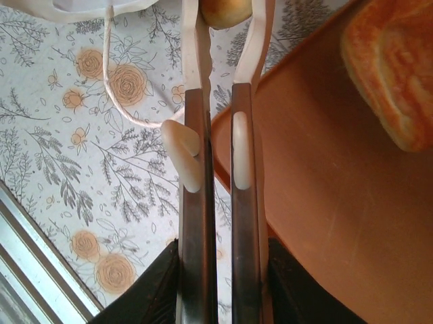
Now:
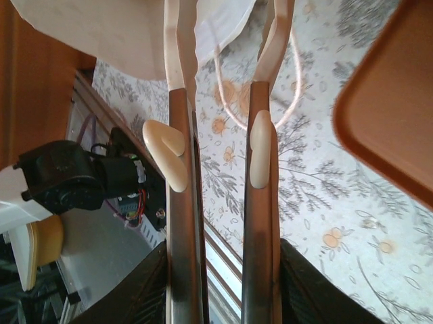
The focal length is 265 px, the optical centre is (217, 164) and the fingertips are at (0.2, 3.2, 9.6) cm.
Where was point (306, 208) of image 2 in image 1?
[157, 213]
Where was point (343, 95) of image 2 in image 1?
[218, 118]
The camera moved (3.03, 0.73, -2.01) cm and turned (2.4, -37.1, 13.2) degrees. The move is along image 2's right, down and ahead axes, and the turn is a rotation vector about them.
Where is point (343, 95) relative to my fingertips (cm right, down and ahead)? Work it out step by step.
In image 1: (218, 118)
Lens distortion: small
With the camera's turn undone = (218, 118) rotated by (-2.4, 37.1, -13.2) degrees = (403, 98)
Shift in x = 403 - 343 = 60 px
Pixels from centre = 403 - 217 = 186 px
Depth = (focal length * move right - pixels from centre * move ahead) / shift = (265 * 3.03 - 186 * (-2.01)) / 60 = (802.95 - (-373.86)) / 60 = 1176.81 / 60 = 19.6 cm
Right of the camera = (x - centre x) * depth / focal length = (343 - 217) * 19.6 / 265 = 9.3 cm
Down from the camera = (y - centre y) * depth / focal length = (95 - 164) * 19.6 / 265 = -5.1 cm
Offset = (right, down, depth) - fingertips = (9.3, -5.1, 19.6) - (0.2, 3.2, 9.6) = (9.1, -8.3, 10.0) cm
Would the fingertips close on that exact spot? no
